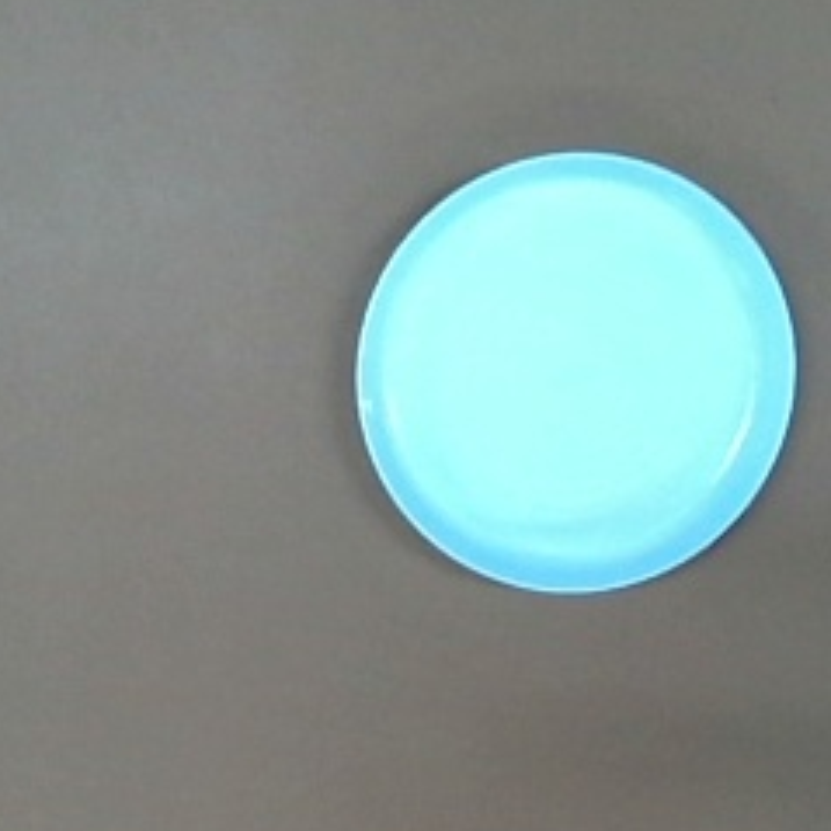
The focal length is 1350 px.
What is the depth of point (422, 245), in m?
0.574
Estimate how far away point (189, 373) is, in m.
0.604
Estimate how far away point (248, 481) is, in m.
0.612
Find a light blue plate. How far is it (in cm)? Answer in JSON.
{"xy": [578, 349], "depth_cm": 58.5}
